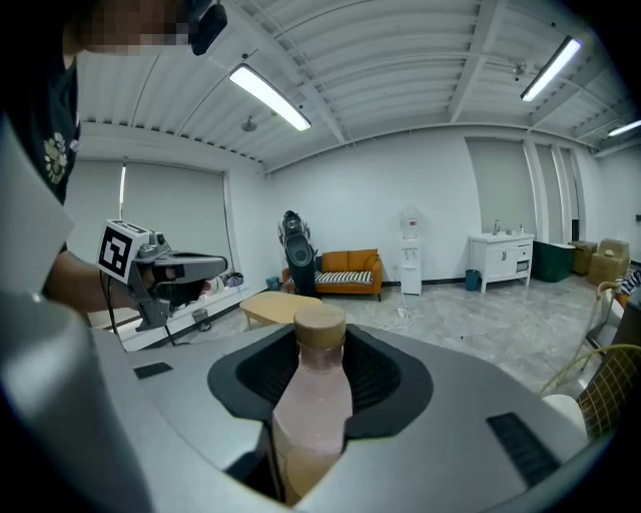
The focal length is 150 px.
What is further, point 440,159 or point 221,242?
point 221,242

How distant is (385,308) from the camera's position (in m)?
1.95

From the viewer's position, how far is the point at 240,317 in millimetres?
2237

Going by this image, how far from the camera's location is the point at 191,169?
2.03 metres

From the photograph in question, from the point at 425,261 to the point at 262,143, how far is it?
3.63 m

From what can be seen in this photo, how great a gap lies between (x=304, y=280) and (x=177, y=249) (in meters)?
2.10

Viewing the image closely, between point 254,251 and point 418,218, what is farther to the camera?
point 254,251

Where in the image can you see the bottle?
(312, 402)

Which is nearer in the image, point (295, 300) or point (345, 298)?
point (295, 300)

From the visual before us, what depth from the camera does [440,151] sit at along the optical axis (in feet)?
6.29

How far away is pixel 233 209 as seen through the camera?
2632 millimetres

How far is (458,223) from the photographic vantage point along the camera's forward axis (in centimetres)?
200.4

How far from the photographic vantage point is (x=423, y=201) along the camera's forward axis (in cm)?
220.6

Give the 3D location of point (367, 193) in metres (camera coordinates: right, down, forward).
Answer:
(0.837, -1.058, 2.577)

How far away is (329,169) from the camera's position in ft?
9.17

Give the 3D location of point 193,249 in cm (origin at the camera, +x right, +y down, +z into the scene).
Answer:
(-212.1, -5.2, 215.3)

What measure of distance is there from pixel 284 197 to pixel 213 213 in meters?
1.52

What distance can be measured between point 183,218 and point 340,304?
2.90 m

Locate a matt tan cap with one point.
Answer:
(318,322)
